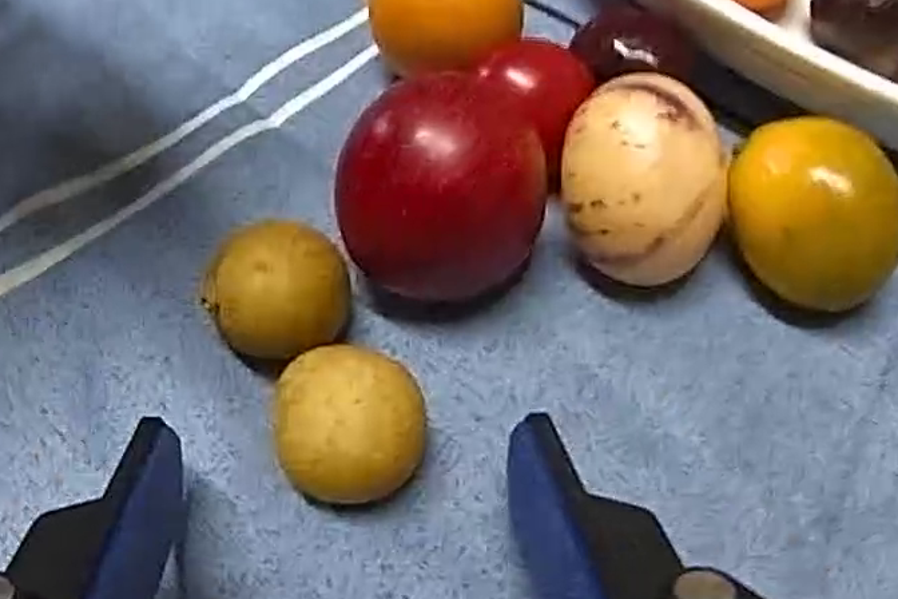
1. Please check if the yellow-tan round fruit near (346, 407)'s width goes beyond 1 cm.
Yes.
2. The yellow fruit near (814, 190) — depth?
Looks like 14.0 cm.
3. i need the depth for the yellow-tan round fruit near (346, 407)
Close to 12.5 cm.
